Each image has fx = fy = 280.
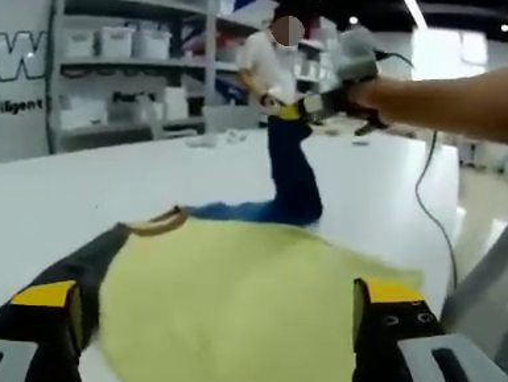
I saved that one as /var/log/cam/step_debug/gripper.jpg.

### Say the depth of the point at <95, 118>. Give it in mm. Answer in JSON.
{"result_mm": 2027}

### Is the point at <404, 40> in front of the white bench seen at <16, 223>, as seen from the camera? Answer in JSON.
{"result": false}

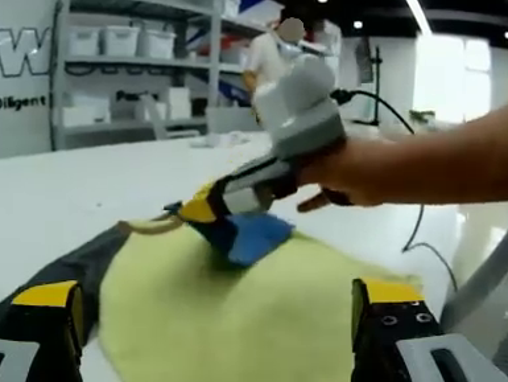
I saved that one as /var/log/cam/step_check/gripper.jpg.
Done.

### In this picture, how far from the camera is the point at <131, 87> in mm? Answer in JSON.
{"result_mm": 2570}

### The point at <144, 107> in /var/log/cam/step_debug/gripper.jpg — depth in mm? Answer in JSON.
{"result_mm": 1753}

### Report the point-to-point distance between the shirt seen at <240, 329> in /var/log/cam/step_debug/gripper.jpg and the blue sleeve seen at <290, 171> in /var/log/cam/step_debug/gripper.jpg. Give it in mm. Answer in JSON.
{"result_mm": 298}

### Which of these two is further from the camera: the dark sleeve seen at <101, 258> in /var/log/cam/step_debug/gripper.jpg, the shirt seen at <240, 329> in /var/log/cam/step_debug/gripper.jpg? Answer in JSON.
{"result": "dark sleeve"}

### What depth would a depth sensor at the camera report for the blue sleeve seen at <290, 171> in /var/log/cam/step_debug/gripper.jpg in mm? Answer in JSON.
{"result_mm": 493}

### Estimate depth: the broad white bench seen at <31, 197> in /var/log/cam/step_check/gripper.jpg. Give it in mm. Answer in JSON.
{"result_mm": 484}

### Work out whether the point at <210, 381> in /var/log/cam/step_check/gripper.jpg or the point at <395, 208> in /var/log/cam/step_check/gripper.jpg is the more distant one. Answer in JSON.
{"result": "point at <395, 208> in /var/log/cam/step_check/gripper.jpg"}

